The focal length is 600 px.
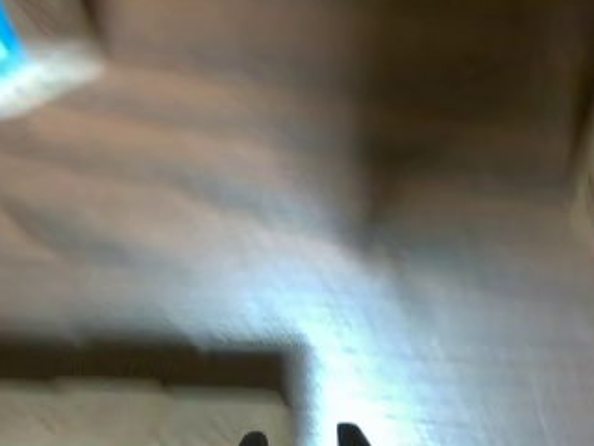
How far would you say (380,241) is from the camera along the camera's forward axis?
12.8 centimetres

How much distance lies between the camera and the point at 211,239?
13.5cm

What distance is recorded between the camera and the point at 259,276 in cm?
13.5

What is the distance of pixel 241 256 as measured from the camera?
0.441 ft

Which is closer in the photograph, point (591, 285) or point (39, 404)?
point (591, 285)

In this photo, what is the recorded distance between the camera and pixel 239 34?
4.85 inches

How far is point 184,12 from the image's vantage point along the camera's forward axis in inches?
4.89

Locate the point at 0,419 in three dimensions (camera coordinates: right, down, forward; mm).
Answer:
(-72, 47, 141)

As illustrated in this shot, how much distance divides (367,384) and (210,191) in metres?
0.06

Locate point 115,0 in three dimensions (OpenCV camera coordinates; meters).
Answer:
(-0.038, -0.046, 0.126)

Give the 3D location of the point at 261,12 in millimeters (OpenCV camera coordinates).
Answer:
(-7, -42, 122)

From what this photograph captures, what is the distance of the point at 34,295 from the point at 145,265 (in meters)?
0.03

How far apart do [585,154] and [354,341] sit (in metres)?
0.06

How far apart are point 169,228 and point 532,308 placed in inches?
3.17

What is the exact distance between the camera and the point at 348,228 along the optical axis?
0.13 metres

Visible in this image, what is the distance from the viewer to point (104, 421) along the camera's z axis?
0.448ft

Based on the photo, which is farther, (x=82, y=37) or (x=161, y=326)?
(x=161, y=326)

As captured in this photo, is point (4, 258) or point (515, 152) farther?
point (4, 258)

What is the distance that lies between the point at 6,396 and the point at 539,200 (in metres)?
0.14

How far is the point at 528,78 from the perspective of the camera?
116 millimetres

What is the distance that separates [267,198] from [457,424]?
0.220 feet
